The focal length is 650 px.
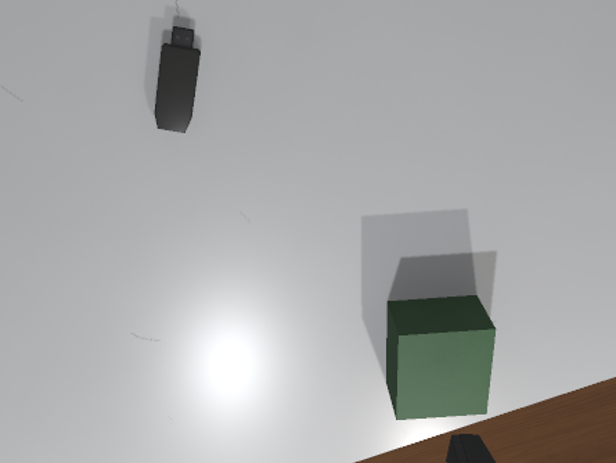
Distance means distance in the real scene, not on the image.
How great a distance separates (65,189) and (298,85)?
10.6 cm

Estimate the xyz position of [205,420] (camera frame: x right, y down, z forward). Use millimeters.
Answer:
(-52, 96, 328)

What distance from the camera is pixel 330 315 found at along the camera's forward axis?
0.304 metres

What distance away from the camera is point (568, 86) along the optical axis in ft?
0.861

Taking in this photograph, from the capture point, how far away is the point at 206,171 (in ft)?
0.876

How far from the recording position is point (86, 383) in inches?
12.30

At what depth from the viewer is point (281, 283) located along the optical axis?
0.294m

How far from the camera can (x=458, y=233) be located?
289 millimetres

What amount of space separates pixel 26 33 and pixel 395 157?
15.1 centimetres

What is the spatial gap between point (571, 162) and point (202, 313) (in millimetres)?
174

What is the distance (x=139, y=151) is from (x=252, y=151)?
0.152 feet

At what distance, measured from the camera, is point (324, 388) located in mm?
324

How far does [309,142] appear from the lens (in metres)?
0.265

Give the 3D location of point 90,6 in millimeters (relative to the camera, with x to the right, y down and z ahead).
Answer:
(-80, -83, 234)

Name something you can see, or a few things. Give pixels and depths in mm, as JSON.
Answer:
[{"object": "block", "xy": [439, 356], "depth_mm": 286}, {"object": "plug", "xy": [177, 81], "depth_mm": 244}]
